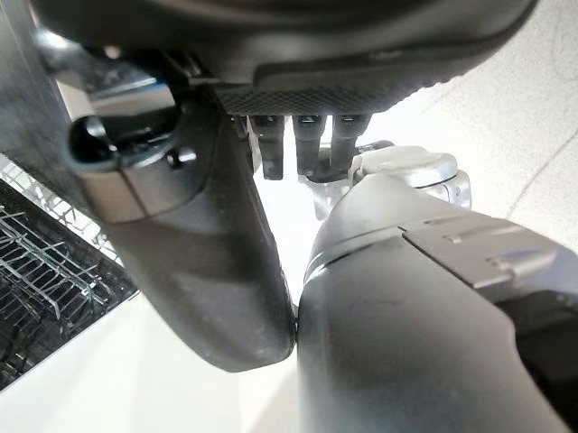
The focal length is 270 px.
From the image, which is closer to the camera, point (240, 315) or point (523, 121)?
point (240, 315)

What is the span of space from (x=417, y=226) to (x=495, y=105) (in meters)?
0.710

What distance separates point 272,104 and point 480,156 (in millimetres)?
713

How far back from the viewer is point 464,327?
0.169ft

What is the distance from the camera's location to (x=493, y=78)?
58.5 cm

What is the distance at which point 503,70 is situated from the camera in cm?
58.0

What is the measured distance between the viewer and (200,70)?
0.182ft

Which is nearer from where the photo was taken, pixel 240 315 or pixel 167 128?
pixel 167 128

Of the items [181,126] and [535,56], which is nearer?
[181,126]

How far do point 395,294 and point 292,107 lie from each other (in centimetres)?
5.6

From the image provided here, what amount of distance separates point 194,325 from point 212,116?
5.2cm

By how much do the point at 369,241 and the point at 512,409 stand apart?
49mm

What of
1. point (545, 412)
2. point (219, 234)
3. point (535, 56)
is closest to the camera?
point (545, 412)

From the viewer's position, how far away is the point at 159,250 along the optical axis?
6.1 centimetres

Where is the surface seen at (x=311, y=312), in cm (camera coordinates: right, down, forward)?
(0.6, 2.5, 7.7)

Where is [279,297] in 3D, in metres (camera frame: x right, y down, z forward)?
(-0.003, 0.021, 0.079)

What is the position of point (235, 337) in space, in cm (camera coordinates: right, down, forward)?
(-1.5, 3.2, 7.7)

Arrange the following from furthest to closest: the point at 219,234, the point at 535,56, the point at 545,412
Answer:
the point at 535,56, the point at 219,234, the point at 545,412

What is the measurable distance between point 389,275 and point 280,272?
3.0 centimetres

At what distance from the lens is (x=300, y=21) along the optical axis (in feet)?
0.150

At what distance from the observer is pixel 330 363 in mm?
62

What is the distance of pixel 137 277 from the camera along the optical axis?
0.216 feet

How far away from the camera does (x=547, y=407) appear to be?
4.0 cm
